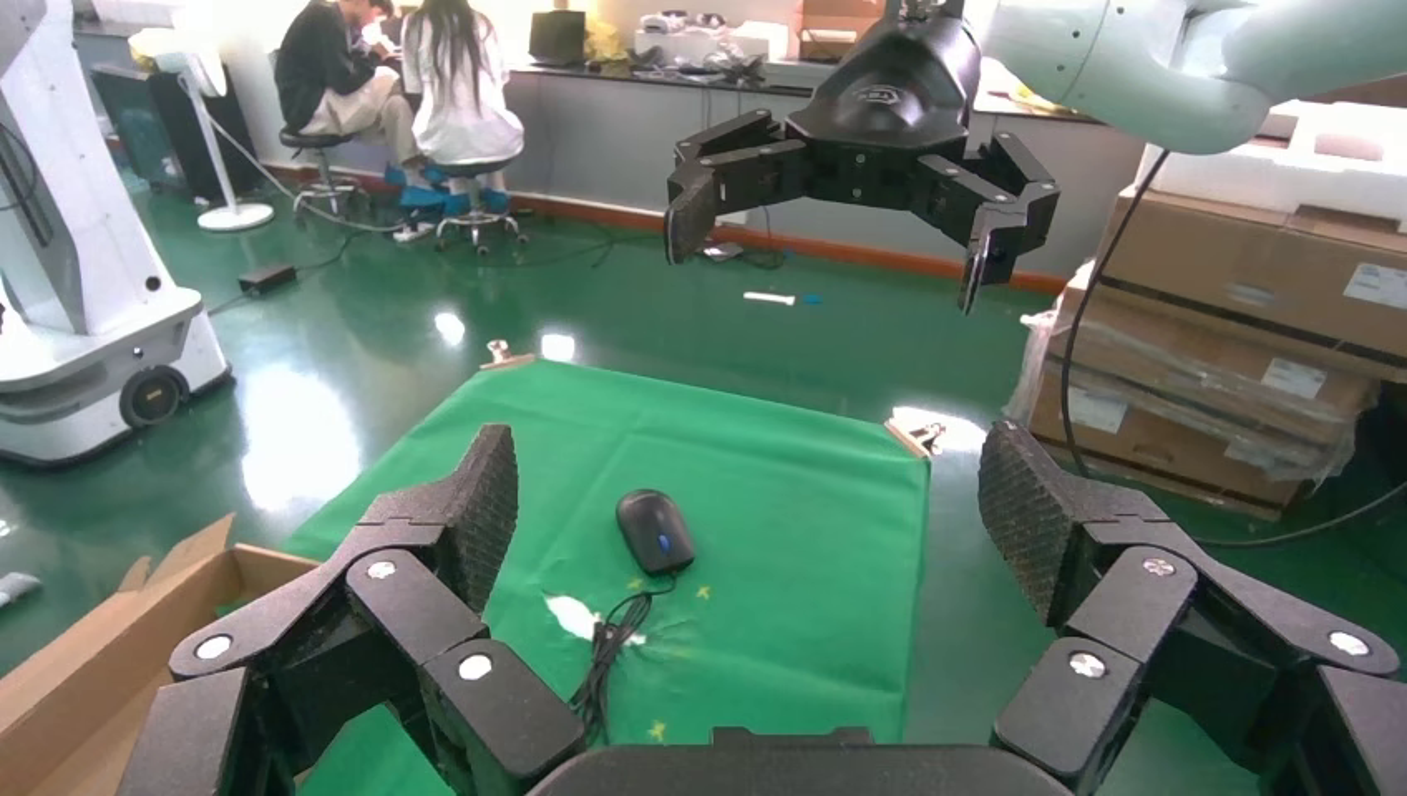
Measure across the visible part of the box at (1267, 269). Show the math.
Real span ≈ 27.5 cm
Endpoints: (1251, 340), (1281, 214)
Span in the image = √((1281 - 1251)² + (340 - 214)²) = 130 px
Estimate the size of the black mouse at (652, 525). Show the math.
Real span ≈ 8.5 cm
Endpoints: (639, 489), (671, 572)
Span in the image = √((671 - 639)² + (572 - 489)²) = 89 px
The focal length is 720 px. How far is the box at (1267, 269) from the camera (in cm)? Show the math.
Depth = focal length × real span / span in the image = 720 × 27.5 / 130 = 152.3 cm
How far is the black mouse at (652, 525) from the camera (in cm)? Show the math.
Depth = focal length × real span / span in the image = 720 × 8.5 / 89 = 68.8 cm
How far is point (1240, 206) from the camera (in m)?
1.563
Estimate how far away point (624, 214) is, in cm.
364.5
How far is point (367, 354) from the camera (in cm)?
251.9
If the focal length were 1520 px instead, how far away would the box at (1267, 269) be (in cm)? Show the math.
Depth = focal length × real span / span in the image = 1520 × 27.5 / 130 = 321.5 cm
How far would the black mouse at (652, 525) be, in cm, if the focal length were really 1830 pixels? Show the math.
Depth = focal length × real span / span in the image = 1830 × 8.5 / 89 = 174.8 cm
